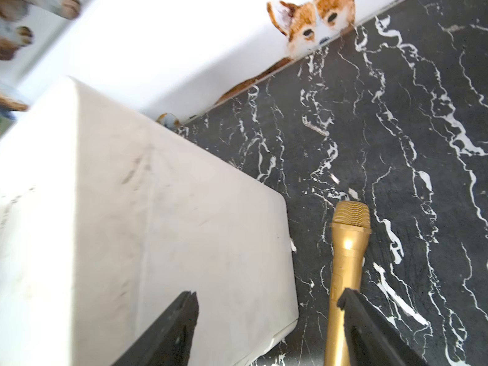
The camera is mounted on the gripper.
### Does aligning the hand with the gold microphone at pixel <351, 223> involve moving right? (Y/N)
Y

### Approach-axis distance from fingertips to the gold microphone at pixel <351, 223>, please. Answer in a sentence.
The approach-axis offset between the TCP and the gold microphone at pixel <351, 223> is 14.0 cm.

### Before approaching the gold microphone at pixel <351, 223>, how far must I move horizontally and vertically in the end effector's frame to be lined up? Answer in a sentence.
To line the gripper up with the gold microphone at pixel <351, 223> in its own frame, it should move 9.1 cm to the right and 6.3 cm down.

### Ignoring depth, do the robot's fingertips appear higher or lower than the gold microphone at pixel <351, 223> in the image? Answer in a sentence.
In the image, the robot's fingertips appear lower than the gold microphone at pixel <351, 223>.

